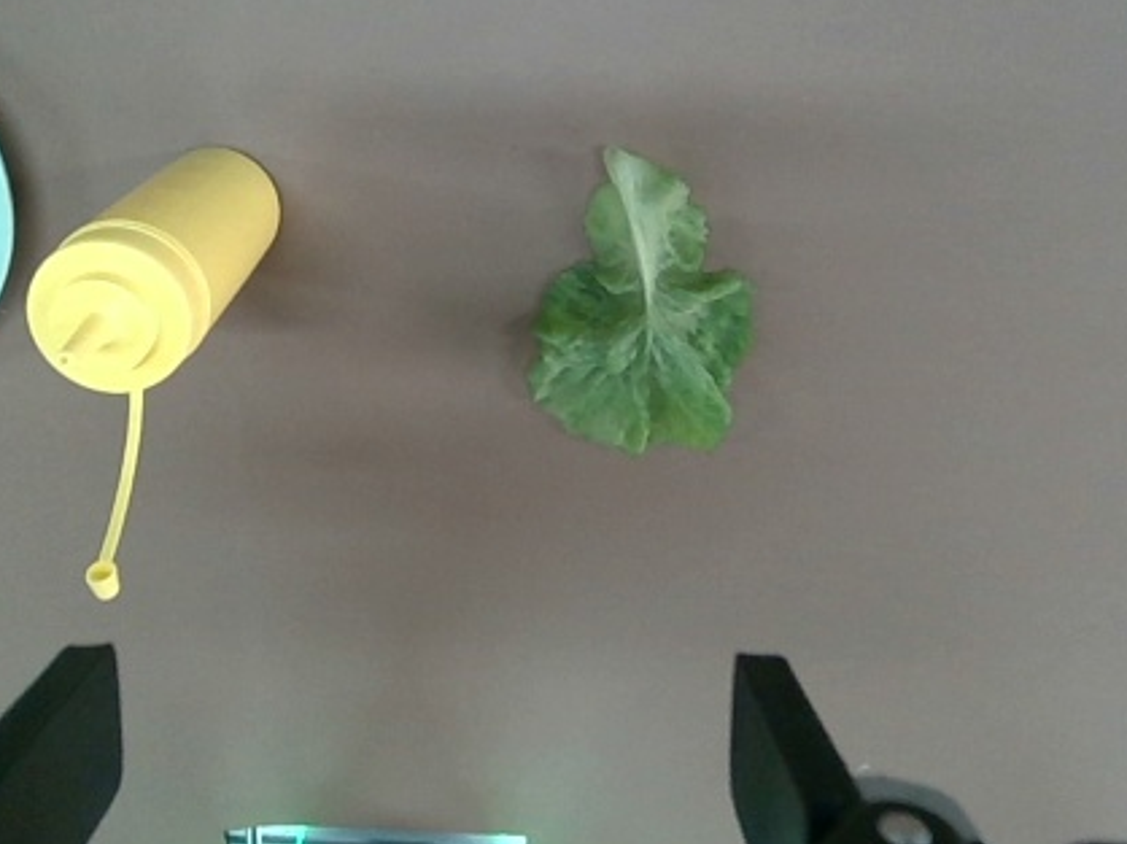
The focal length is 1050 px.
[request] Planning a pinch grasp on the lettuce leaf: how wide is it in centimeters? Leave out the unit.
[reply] 11.0
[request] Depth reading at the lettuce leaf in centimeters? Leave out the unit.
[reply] 54.0
